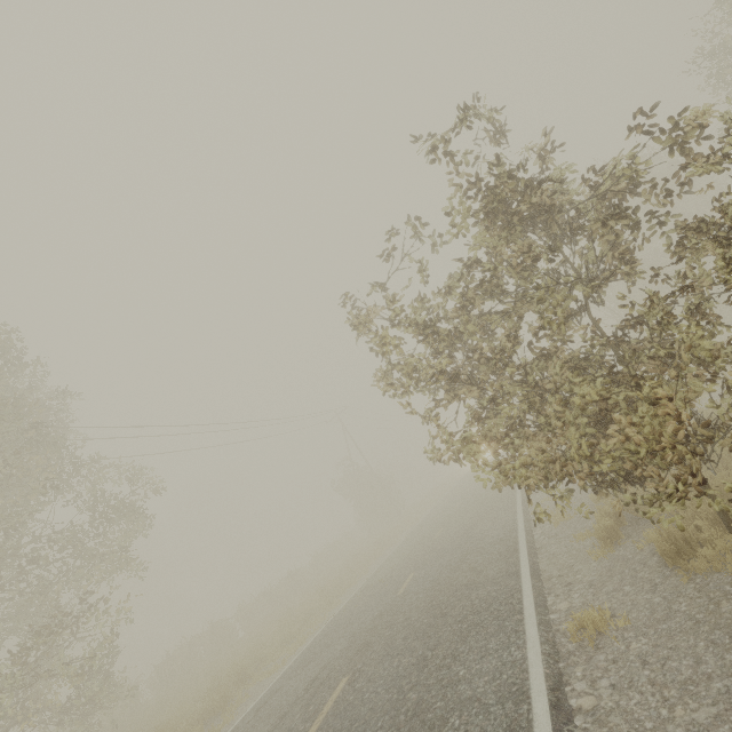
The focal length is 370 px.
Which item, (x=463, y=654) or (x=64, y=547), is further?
(x=64, y=547)

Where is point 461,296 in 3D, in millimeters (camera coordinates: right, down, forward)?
(1307, -947, 5008)

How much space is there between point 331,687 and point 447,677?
2942 mm

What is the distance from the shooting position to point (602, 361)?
16.1 ft

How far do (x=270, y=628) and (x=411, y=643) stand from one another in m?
13.4

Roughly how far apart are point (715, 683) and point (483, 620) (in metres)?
3.39

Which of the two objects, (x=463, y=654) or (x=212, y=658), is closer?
(x=463, y=654)

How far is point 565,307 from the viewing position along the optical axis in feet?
14.0

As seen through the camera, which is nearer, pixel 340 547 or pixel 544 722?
pixel 544 722

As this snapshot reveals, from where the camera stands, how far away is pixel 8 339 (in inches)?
431

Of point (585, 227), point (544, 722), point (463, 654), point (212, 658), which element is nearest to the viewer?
point (544, 722)

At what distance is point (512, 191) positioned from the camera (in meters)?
4.23

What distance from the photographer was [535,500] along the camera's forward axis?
40.3 ft

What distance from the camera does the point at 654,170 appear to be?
22.7 m

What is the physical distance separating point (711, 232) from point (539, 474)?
298 centimetres

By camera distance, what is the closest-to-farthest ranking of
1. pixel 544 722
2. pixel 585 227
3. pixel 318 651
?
pixel 544 722 → pixel 585 227 → pixel 318 651

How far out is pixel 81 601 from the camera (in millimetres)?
9977

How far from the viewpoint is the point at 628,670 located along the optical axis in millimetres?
3676

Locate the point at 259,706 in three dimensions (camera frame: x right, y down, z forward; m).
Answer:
(-2.40, 7.65, 8.23)
